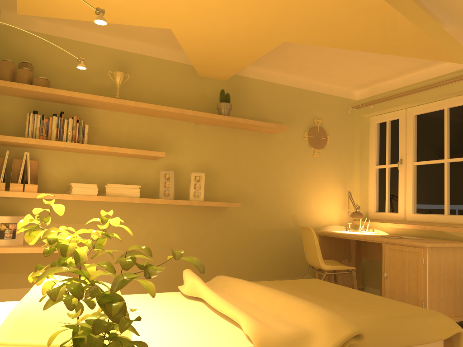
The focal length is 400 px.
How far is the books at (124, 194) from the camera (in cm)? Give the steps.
Edge pixels: (105, 193), (140, 194)
Real size ≈ 29.1 cm
Size in the image = √((140 - 105)² + (194 - 193)²) = 35 px
Depth = focal length × real size / size in the image = 400 × 29.1 / 35 = 332.6 cm
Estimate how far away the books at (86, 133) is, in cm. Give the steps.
Edge pixels: (87, 124), (85, 143)
Real size ≈ 15.9 cm
Size in the image = √((87 - 85)² + (143 - 124)²) = 19 px
Depth = focal length × real size / size in the image = 400 × 15.9 / 19 = 334.7 cm
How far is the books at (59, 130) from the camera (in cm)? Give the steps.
Edge pixels: (60, 116), (58, 141)
Real size ≈ 19.7 cm
Size in the image = √((60 - 58)² + (141 - 116)²) = 25 px
Depth = focal length × real size / size in the image = 400 × 19.7 / 25 = 315.2 cm
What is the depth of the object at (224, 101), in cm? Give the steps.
Edge pixels: (227, 92), (222, 115)
Real size ≈ 22.0 cm
Size in the image = √((227 - 222)² + (115 - 92)²) = 24 px
Depth = focal length × real size / size in the image = 400 × 22.0 / 24 = 366.7 cm
